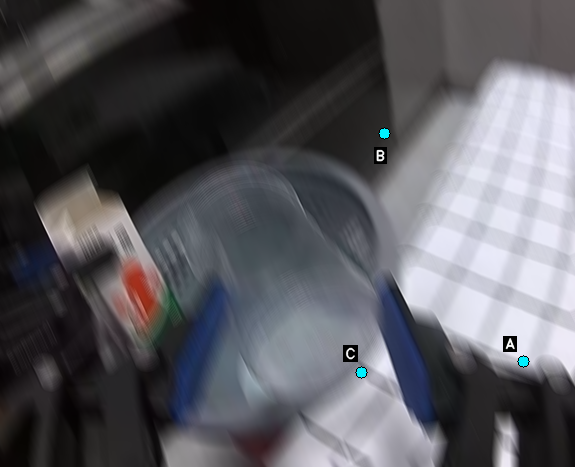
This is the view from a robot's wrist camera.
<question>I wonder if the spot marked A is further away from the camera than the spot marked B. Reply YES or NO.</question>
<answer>NO</answer>
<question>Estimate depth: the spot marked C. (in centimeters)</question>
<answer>Roughly 19.5 centimetres</answer>
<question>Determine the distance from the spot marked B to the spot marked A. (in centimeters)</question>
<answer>Roughly 77.9 centimetres</answer>
